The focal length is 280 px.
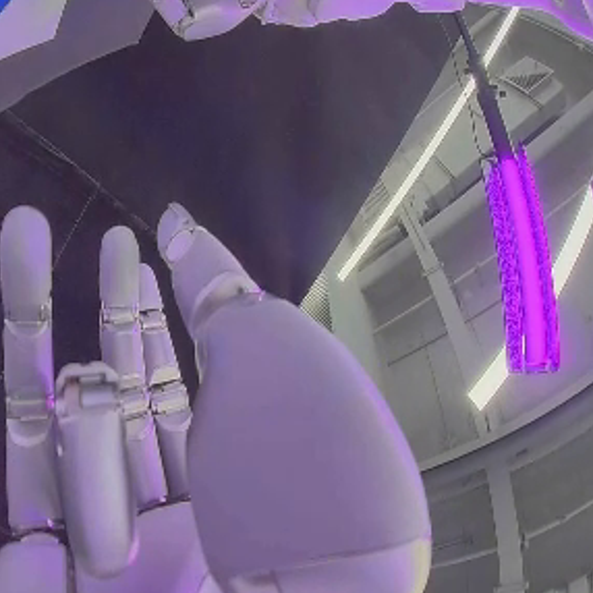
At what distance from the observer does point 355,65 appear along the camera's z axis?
1.117 m

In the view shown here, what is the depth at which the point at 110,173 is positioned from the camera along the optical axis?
0.839 meters

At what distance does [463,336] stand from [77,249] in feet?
8.216

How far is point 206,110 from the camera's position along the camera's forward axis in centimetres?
93.1

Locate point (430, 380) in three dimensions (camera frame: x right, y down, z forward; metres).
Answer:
(1.352, 0.621, 2.641)

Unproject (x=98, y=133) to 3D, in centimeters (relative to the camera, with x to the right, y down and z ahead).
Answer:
(-65.1, -48.5, 75.3)

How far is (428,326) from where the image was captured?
2.828m

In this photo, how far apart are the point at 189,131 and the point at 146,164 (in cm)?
19.2

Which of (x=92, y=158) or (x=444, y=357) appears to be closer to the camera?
(x=92, y=158)

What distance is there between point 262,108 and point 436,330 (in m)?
2.473

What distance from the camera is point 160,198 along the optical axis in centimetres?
98.8

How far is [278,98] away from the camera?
3.408ft

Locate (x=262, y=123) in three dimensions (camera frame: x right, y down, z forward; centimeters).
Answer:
(-11.2, -55.9, 105.7)

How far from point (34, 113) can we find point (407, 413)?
10.441 feet

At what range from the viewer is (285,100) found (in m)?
1.055

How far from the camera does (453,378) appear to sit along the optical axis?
2.494m

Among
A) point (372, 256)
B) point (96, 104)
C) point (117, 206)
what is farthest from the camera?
point (372, 256)

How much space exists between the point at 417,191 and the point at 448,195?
0.377 m

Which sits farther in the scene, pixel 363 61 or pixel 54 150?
pixel 363 61

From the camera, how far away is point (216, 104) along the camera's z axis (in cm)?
94.1

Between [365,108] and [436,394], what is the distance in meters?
2.182

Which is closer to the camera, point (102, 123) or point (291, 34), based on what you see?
point (102, 123)

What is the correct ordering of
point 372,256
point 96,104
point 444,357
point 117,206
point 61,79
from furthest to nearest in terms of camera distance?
point 372,256
point 444,357
point 117,206
point 96,104
point 61,79
